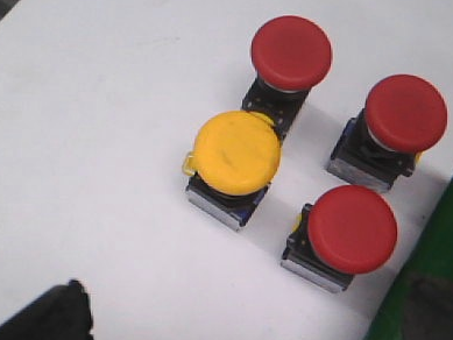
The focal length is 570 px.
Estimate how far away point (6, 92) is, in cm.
32.5
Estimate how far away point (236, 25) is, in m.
0.351
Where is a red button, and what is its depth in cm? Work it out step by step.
Location: (353, 231)
Endpoints: (308, 229), (396, 229)
Apparent size = 396 − 308 = 88 px
True size ≈ 3.8 cm
Depth = focal length × true size ÷ apparent size = 570 × 3.8 ÷ 88 = 24.6 cm
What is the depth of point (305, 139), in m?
0.334
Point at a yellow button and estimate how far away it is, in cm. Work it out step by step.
Location: (236, 151)
Endpoints: (192, 153), (280, 153)
Apparent size = 280 − 192 = 88 px
True size ≈ 3.8 cm
Depth = focal length × true size ÷ apparent size = 570 × 3.8 ÷ 88 = 24.6 cm
